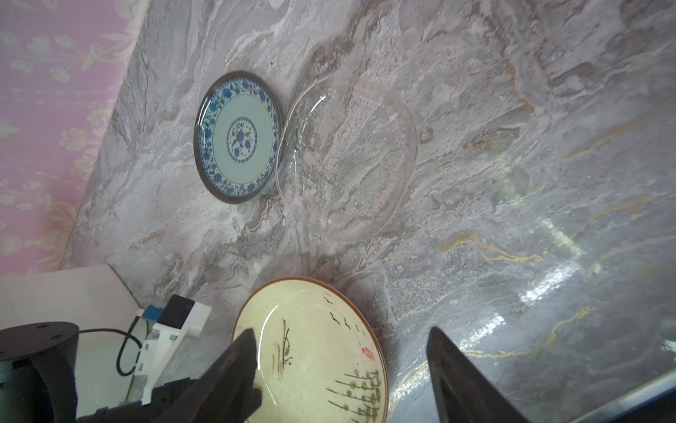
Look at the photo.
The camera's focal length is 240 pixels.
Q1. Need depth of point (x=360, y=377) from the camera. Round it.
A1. 24 cm

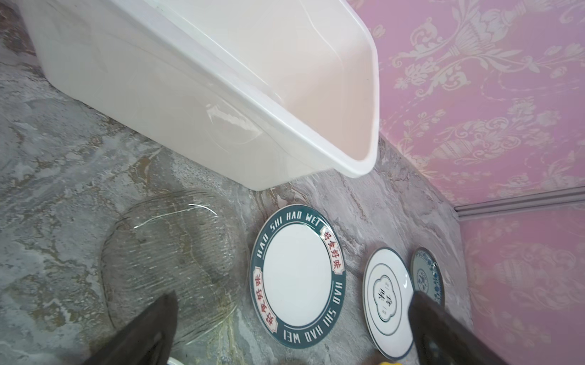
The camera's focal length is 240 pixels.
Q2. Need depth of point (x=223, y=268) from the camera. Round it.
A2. 30 cm

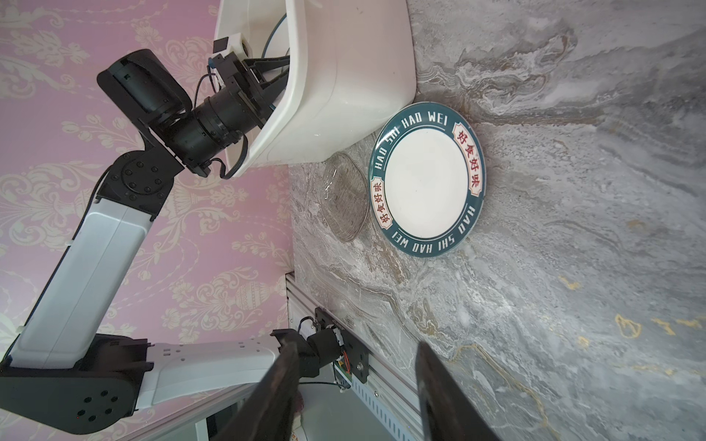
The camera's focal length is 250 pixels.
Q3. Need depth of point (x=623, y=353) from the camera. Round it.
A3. 19 cm

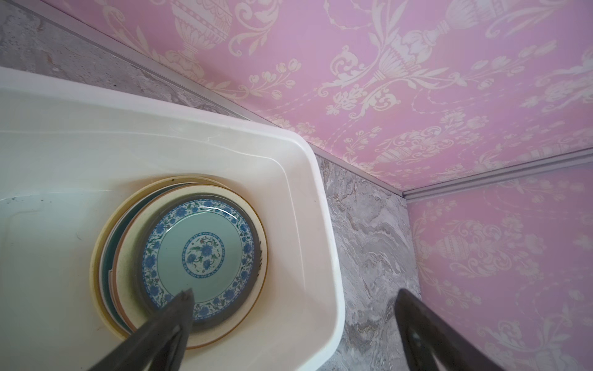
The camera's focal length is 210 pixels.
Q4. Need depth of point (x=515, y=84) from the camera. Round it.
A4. 38 cm

